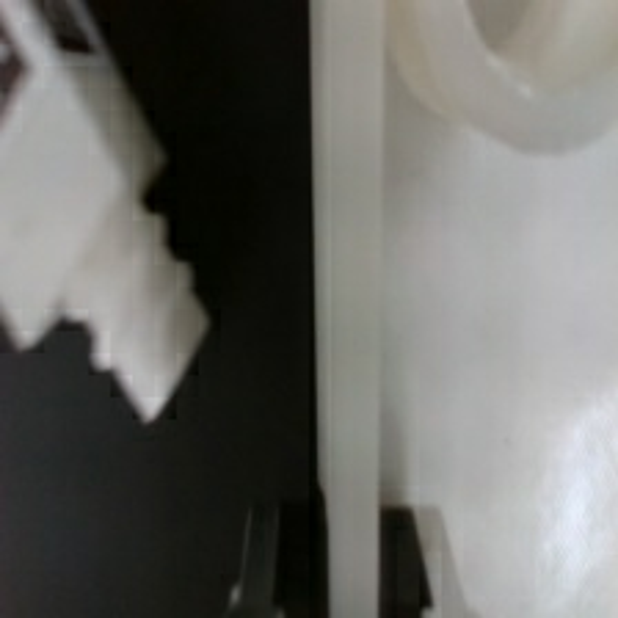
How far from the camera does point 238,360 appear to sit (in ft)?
0.422

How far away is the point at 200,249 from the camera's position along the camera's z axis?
0.123 meters

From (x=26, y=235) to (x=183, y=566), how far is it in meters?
0.078

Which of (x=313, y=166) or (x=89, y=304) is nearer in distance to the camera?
(x=89, y=304)

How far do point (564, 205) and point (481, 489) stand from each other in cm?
5.1

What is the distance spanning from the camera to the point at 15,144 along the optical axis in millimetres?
79

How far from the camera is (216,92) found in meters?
0.118

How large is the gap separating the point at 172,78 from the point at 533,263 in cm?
10.3

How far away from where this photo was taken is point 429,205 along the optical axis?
0.387 feet

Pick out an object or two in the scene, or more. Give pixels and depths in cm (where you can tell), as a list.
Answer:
- round boss [511, 84]
- large white panel [497, 360]: 12.5 cm
- leg [97, 235]: 8.4 cm

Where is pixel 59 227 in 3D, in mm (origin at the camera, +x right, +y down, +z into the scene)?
(-48, -8, 82)

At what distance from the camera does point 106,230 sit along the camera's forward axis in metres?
0.084

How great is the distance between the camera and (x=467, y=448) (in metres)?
0.128

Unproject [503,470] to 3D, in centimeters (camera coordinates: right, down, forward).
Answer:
(5.6, 2.8, 13.0)

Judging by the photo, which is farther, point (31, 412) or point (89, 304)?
point (31, 412)

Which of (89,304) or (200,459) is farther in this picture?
(200,459)

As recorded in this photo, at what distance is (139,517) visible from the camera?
0.440 feet

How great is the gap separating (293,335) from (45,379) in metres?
0.072
